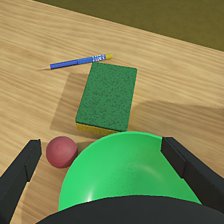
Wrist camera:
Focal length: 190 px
Input: Determine the left-right offset of the pencil @ 78,61 from the fingertips.
Output: 2.5 cm to the left.
Input: What's the remaining forward stroke to the ball @ 61,152?
Output: 8.0 cm.
Input: How far do you have to raise or lower the gripper, in its own frame, to point straight at the pencil @ 78,61?
Output: 4.9 cm up.
Input: If the gripper were to line up with the sponge @ 106,99, would it shift left or right?
Output: Right.
Input: Say whether the ball @ 61,152 is left of the gripper. Write 1 for yes and 0 for no.
Output: 1
Input: If we only count the gripper's forward direction, how far is the sponge @ 106,99 from the fingertips?
Output: 14.2 cm.
Input: if the hand moves 10 cm straight ahead, does it still fall short of the pencil @ 78,61
Write 1 for yes and 0 for no.
Output: 1
